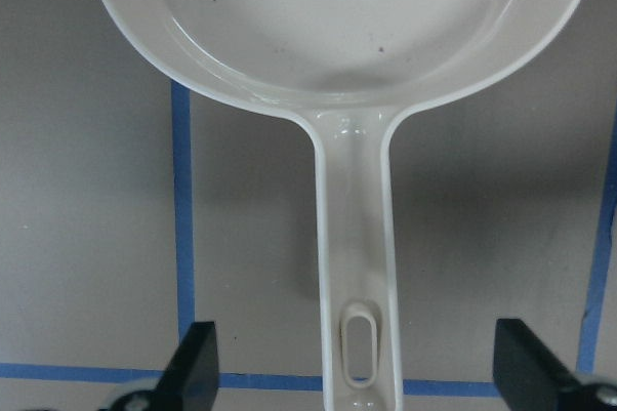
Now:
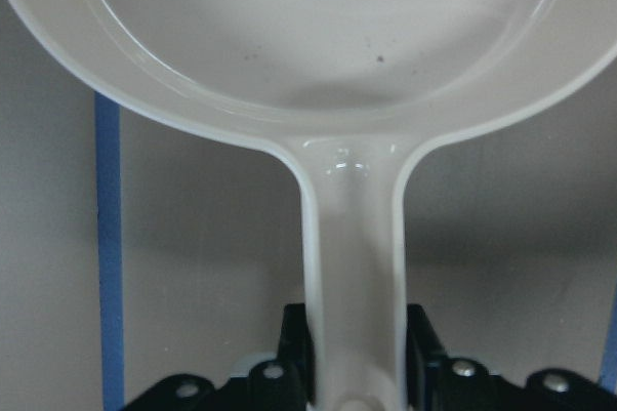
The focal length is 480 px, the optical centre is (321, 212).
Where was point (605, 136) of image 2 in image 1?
[581, 105]
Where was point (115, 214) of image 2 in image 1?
[186, 179]
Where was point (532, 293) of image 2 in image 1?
[523, 239]
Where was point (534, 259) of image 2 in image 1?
[524, 210]
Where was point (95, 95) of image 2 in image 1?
[171, 87]
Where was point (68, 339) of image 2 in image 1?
[152, 278]
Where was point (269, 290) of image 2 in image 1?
[306, 238]
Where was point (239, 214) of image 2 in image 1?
[281, 177]
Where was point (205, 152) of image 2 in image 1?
[254, 128]
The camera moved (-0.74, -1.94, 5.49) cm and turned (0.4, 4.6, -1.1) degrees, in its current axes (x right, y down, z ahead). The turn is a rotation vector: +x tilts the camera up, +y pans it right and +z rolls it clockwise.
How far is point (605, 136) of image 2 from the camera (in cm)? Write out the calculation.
Same point in image 1: (581, 105)
Lens distortion: small
With the camera's turn undone = (581, 105) rotated by (-0.4, -4.6, 1.1) degrees = (535, 117)
Parallax in x = 535 - 605 = -70 px
Pixels from centre = 535 - 321 = 214 px
Depth = (focal length * move right - pixels from centre * move ahead) / parallax = (480 * (-0.74) - 214 * 5.49) / (-70) = (-355.2 - 1174.86) / (-70) = -1530.06 / (-70) = 21.9 cm
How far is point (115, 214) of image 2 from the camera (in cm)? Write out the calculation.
Same point in image 1: (186, 179)
Lens distortion: small
With the camera's turn undone = (186, 179) rotated by (-0.4, -4.6, 1.1) degrees = (144, 179)
Parallax in y = 179 - 214 = -35 px
Pixels from centre = 179 - 212 = -33 px
Depth = (focal length * move down - pixels from centre * move ahead) / parallax = (480 * (-1.94) - (-33) * 5.49) / (-35) = (-931.2 - (-181.17)) / (-35) = -750.03 / (-35) = 21.4 cm
